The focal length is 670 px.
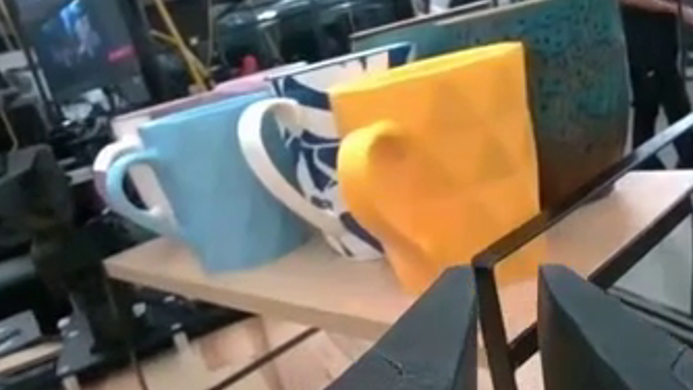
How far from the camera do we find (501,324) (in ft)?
0.773

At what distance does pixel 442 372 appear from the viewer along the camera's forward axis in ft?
0.224

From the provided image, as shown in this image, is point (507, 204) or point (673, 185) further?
point (673, 185)

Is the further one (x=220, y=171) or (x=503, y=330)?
(x=220, y=171)

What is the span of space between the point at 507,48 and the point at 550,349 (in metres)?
0.210

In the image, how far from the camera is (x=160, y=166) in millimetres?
417

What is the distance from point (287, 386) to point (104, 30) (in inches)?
29.61

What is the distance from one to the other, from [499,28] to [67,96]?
1.229 m

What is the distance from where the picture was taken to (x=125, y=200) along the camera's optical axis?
1.685 ft

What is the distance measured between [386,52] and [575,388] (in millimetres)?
277

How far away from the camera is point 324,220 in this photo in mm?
367

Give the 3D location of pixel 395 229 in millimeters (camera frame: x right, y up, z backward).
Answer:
(20, -13, -263)

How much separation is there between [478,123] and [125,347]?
22.51 inches

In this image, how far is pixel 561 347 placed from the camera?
0.283 feet

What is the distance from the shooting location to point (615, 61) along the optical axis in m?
0.328

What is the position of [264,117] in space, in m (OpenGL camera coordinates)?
(-0.040, 0.040, -0.353)

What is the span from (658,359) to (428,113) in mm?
196

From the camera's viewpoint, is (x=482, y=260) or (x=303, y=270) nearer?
(x=482, y=260)

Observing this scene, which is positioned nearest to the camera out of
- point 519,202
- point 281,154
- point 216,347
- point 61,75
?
point 519,202

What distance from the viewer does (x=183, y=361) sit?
0.698 meters

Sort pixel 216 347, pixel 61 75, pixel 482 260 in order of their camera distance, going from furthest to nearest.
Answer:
pixel 61 75 → pixel 216 347 → pixel 482 260

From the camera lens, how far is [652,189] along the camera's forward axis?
0.348 meters

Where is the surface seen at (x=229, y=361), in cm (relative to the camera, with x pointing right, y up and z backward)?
(-10.7, -15.8, -66.5)
